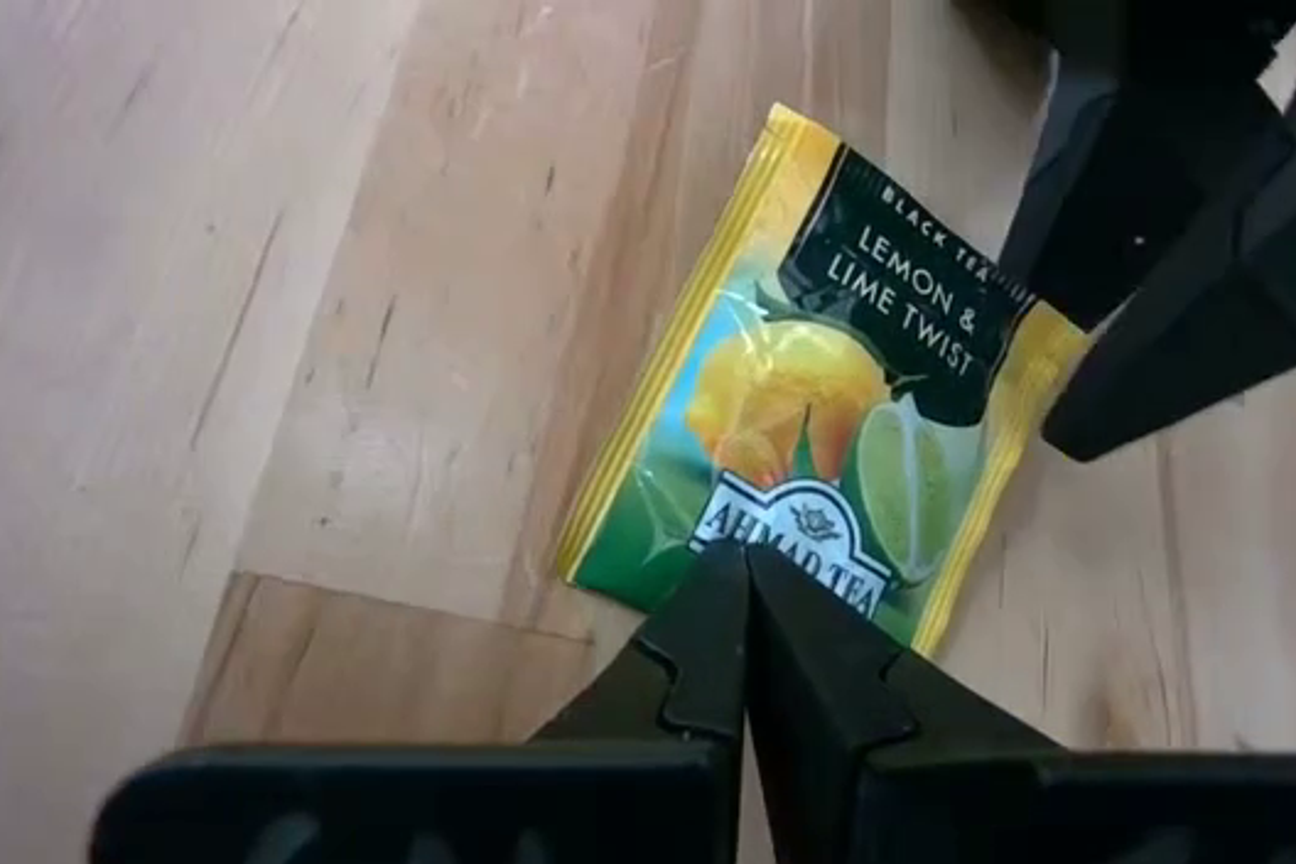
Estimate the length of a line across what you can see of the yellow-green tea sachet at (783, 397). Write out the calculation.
Real size ≈ 5.8 cm
Opposite edges: (663, 337), (994, 502)
Size in the image = sqrt((994 - 663)^2 + (502 - 337)^2) = 370 px
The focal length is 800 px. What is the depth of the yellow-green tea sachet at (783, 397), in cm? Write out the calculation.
Depth = focal length * real size / size in the image = 800 * 5.8 / 370 = 12.5 cm
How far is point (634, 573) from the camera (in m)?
0.106
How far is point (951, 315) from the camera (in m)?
0.124
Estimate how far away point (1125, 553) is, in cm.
14.6
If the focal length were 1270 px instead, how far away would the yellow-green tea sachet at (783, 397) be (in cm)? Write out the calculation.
Depth = focal length * real size / size in the image = 1270 * 5.8 / 370 = 19.9 cm
